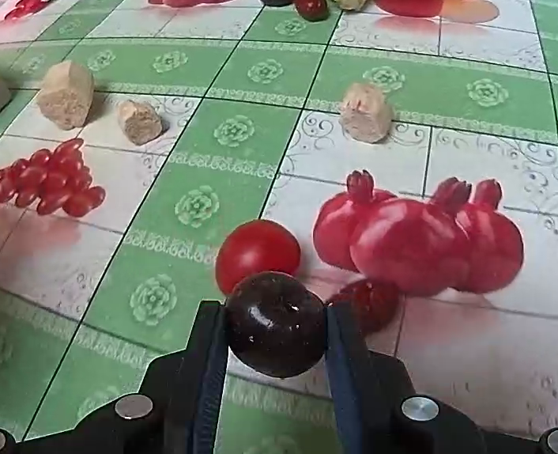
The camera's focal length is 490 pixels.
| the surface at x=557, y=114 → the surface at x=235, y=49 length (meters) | 0.196 |
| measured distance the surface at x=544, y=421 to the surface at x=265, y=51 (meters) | 0.249 |
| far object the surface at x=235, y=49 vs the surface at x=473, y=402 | surface at x=235, y=49 |
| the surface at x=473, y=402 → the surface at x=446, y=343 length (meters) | 0.024 |
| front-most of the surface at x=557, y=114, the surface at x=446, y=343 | surface at x=446, y=343 |
